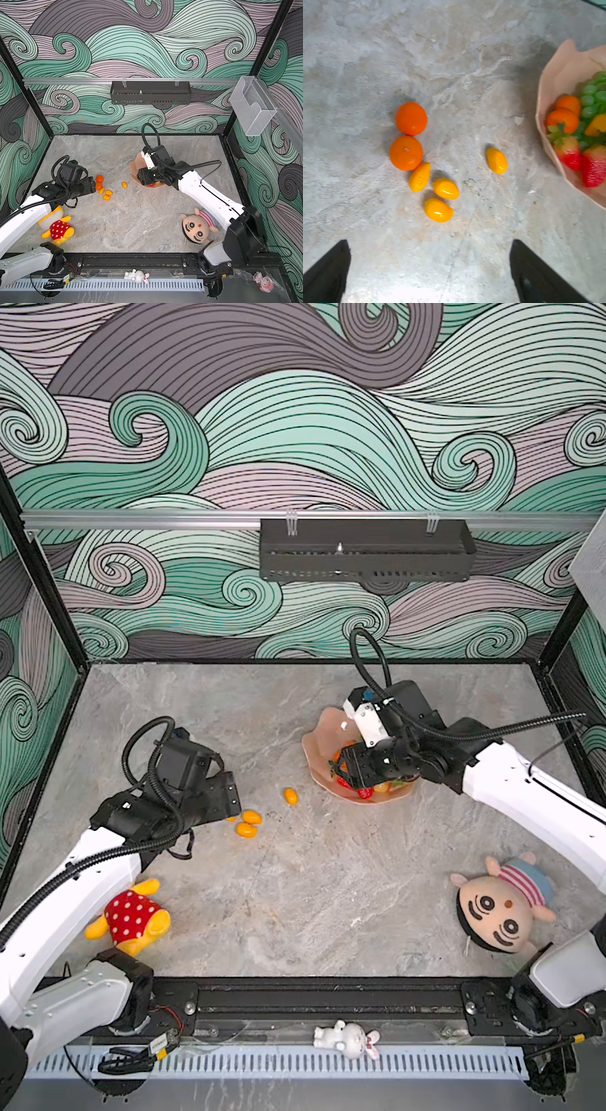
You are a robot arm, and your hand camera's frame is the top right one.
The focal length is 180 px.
Estimate the distance between the fingertips and the single kumquat at (x=497, y=161). [centimetres] Roughly is fine. Say it as you would aloud.
Twenty centimetres.
